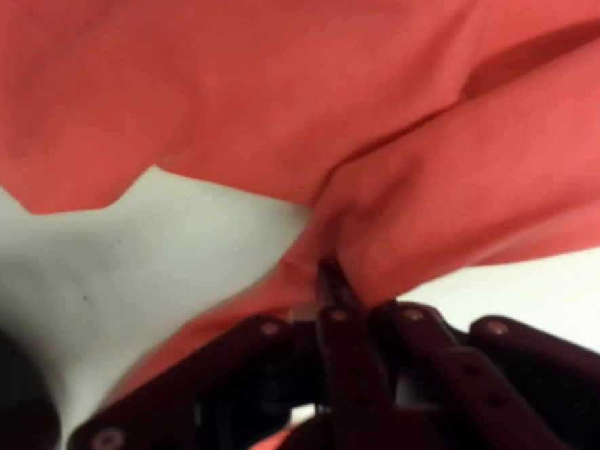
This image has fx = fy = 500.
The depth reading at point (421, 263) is 6.2 inches.
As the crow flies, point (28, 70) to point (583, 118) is 6.0 inches.
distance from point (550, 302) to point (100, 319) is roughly 6.9 inches
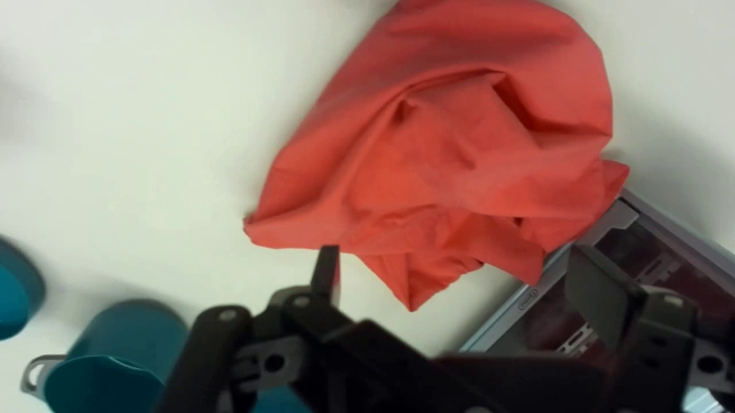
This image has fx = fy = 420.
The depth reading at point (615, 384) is 3.0 inches.
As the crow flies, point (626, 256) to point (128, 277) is 19.5 inches.
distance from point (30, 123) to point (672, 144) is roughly 22.8 inches
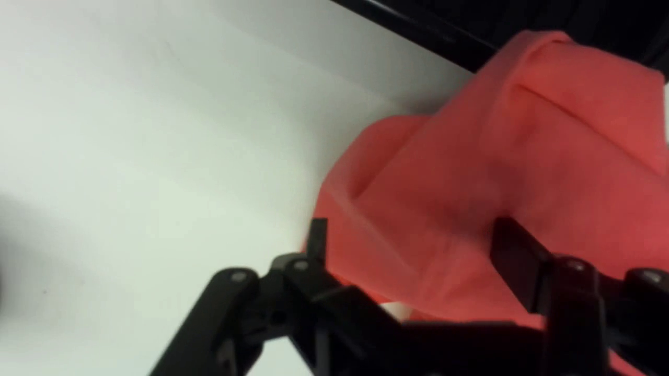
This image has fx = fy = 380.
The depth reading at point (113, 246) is 9.6 inches.
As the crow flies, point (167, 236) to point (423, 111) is 6.9 inches.
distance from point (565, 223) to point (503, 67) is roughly 2.6 inches
